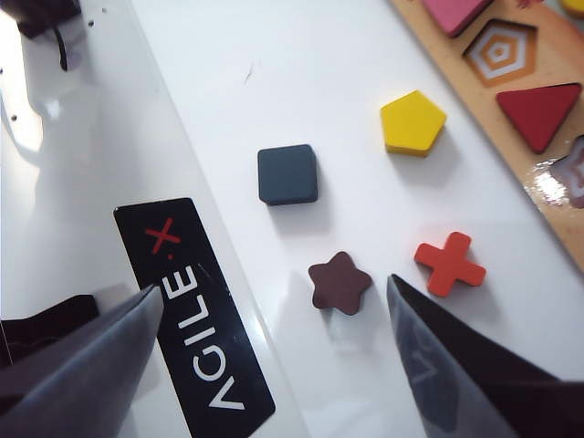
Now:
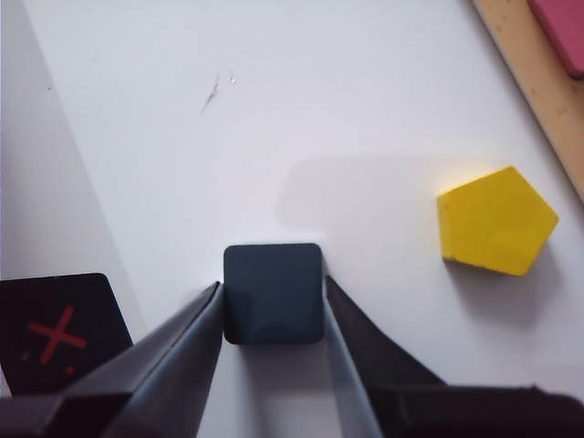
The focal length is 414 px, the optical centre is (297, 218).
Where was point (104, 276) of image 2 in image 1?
[190, 198]
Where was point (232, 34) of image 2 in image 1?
[261, 38]
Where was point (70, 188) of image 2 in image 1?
[168, 148]
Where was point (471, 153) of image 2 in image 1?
[399, 88]
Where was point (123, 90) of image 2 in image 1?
[202, 76]
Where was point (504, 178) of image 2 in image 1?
[412, 97]
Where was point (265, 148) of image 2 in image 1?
[281, 99]
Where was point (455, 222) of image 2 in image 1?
[387, 124]
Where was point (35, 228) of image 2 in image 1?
[148, 173]
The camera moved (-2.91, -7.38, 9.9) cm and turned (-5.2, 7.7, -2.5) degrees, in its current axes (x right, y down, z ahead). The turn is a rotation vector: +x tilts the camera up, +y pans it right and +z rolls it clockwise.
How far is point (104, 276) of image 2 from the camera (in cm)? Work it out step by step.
Match in image 1: (190, 198)
Lens distortion: small
Corrected for the turn = (190, 198) rotated by (5.2, -7.7, 2.5) degrees = (129, 152)
Shift in y = 152 - 276 = -124 px
Pixels from centre = 152 - 218 = -66 px
Depth = (focal length * move down - pixels from centre * move ahead) / shift = (414 * (-7.38) - (-66) * 9.9) / (-124) = (-3055.32 - (-653.4)) / (-124) = -2401.92 / (-124) = 19.4 cm
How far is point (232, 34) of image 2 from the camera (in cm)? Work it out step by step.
Match in image 1: (261, 38)
Lens distortion: small
Corrected for the turn = (261, 38) rotated by (5.2, -7.7, 2.5) degrees = (210, -16)
Shift in y = -16 - 34 = -50 px
Pixels from centre = -16 - 218 = -234 px
Depth = (focal length * move down - pixels from centre * move ahead) / shift = (414 * (-7.38) - (-234) * 9.9) / (-50) = (-3055.32 - (-2316.6)) / (-50) = -738.72 / (-50) = 14.8 cm
